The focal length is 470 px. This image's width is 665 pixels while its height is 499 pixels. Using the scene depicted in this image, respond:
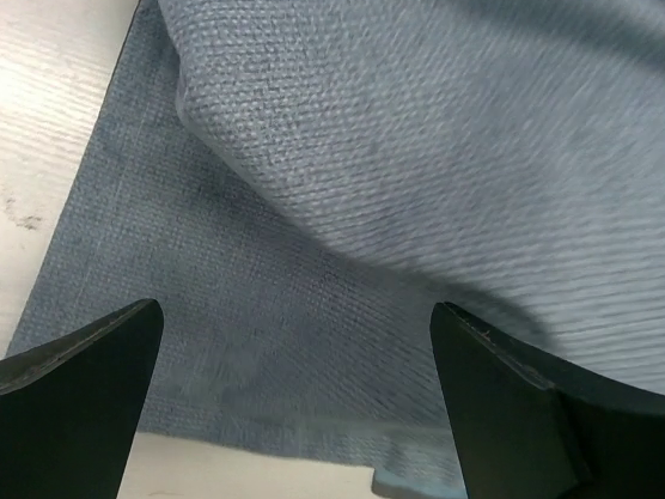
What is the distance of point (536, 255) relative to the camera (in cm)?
13.4

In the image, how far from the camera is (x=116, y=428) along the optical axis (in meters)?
0.114

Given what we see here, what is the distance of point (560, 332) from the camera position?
135 mm

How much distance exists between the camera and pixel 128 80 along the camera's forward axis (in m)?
0.204

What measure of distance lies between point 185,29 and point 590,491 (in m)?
0.141

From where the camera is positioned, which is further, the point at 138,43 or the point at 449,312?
the point at 138,43

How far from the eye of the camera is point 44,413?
0.273ft

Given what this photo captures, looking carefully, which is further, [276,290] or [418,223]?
[276,290]

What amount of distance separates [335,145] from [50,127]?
0.464ft

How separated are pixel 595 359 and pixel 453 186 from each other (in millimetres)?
65

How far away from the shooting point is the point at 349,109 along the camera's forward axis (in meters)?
0.137

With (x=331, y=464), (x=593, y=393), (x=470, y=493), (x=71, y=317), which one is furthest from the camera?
(x=331, y=464)

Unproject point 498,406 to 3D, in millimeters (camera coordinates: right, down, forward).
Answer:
(35, 33, 99)

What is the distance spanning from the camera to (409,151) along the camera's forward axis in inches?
5.43

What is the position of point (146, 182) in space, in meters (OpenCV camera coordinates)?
(-0.083, -0.031, 0.204)

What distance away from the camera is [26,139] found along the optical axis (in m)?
0.195

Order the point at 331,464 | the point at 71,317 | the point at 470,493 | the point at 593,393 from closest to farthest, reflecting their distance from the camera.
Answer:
the point at 593,393 → the point at 470,493 → the point at 71,317 → the point at 331,464

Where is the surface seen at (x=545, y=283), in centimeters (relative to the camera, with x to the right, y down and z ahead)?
(6.1, 0.9, 13.3)

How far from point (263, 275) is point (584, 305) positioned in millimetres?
130

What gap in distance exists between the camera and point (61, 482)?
0.089 m

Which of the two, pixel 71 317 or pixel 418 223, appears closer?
pixel 418 223

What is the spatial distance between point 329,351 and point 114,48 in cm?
16.8

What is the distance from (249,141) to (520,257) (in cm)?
8.5
